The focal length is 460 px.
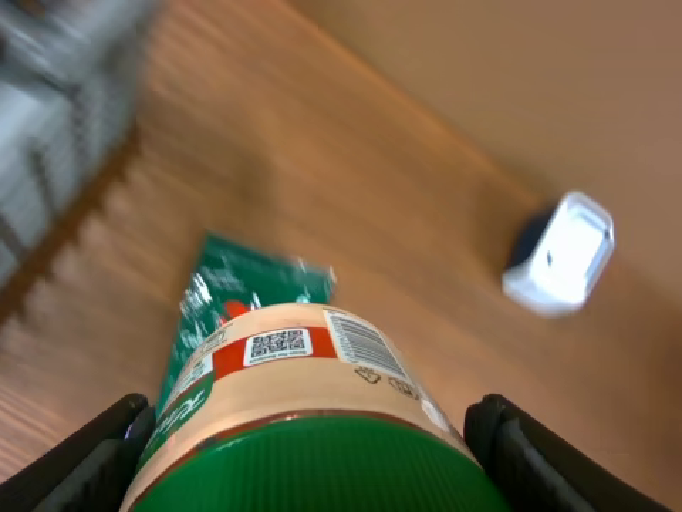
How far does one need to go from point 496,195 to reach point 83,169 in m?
0.50

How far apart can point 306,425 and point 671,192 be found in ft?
2.14

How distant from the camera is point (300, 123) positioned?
53.3cm

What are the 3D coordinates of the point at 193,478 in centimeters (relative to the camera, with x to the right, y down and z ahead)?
(-2.0, 3.0, 6.1)

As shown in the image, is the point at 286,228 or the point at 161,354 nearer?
the point at 161,354

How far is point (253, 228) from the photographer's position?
0.48 metres

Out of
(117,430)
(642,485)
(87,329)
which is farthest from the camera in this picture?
(642,485)

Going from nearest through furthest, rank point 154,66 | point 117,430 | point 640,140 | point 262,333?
point 117,430, point 262,333, point 154,66, point 640,140

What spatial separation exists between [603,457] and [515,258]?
0.941ft

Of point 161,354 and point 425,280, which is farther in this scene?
point 425,280

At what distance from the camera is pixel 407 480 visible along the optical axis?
0.203ft

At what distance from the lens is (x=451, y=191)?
603 millimetres

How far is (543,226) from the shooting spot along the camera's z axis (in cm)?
57.8

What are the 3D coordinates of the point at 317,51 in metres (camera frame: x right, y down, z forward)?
(-0.029, -0.249, 0.562)

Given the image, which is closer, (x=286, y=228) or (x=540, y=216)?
(x=286, y=228)

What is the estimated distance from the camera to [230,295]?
0.44 meters

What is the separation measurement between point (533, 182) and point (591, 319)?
20.8 centimetres

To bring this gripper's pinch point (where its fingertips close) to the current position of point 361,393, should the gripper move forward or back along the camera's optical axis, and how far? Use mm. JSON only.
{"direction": "back", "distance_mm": 19}

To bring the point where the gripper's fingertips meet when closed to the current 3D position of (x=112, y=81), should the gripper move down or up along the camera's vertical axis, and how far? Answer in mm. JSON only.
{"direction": "up", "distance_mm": 148}

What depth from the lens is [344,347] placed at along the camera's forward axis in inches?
3.64

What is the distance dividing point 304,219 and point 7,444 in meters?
0.34

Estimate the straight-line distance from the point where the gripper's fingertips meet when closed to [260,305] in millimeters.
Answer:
362

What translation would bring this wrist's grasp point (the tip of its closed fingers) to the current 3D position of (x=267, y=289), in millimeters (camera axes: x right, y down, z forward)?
(-68, -1, 362)

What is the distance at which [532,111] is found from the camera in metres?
0.55

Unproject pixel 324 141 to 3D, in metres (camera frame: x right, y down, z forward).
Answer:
(-0.020, -0.134, 0.542)

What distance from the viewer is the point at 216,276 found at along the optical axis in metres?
0.44

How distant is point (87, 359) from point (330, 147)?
338mm
